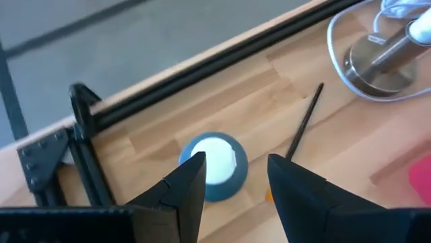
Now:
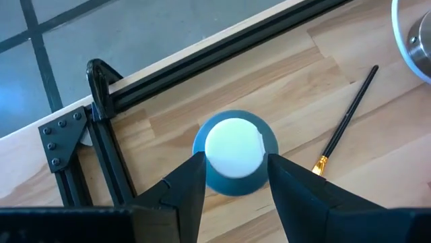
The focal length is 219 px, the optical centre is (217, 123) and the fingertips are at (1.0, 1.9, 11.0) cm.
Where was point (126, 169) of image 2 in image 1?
[107, 184]
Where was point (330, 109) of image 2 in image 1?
[289, 120]
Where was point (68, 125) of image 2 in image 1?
[48, 145]
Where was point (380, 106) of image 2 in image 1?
[329, 116]
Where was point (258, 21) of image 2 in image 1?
[227, 47]
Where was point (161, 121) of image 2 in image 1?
[141, 138]
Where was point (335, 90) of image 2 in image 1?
[292, 104]
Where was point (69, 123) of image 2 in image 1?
[50, 144]
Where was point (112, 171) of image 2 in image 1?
[94, 185]
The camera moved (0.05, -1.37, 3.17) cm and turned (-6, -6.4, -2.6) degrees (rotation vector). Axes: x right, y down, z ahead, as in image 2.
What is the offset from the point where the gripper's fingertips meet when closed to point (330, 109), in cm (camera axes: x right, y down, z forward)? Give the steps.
In image 1: (289, 120)
Lens distortion: small
Without the rotation = (289, 120) rotated by (6, 6.4, 2.6) degrees = (318, 100)
Shift in x = 318 - 330 = -12 px
Pixels from centre = 318 - 217 = 101 px
Depth = (focal length * move right - pixels from centre * move ahead) / shift = (219 * 0.05 - 101 * 3.17) / (-12) = (10.95 - 320.17) / (-12) = -309.22 / (-12) = 25.8 cm
Right of the camera = (x - centre x) * depth / focal length = (330 - 217) * 25.8 / 219 = 13.3 cm
Down from the camera = (y - centre y) * depth / focal length = (109 - 123) * 25.8 / 219 = -1.6 cm
Offset = (right, down, depth) - fingertips = (13.3, -1.6, 25.8) - (1.0, 1.9, 11.0) = (12.3, -3.5, 14.8) cm
Between the fingers? no
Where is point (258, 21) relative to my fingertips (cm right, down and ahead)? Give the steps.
In image 1: (227, 47)
Lens distortion: small
Without the rotation = (227, 47) rotated by (6, 6.4, 2.6) degrees = (257, 20)
Shift in x = 257 - 258 = -1 px, too small to triangulate
Estimated depth: about 27.3 cm
Right of the camera = (x - centre x) * depth / focal length = (258 - 217) * 27.3 / 219 = 5.1 cm
Down from the camera = (y - centre y) * depth / focal length = (21 - 123) * 27.3 / 219 = -12.7 cm
Offset = (right, down, depth) - fingertips = (5.1, -12.7, 27.3) - (1.0, 1.9, 11.0) = (4.1, -14.6, 16.3) cm
Between the fingers? no
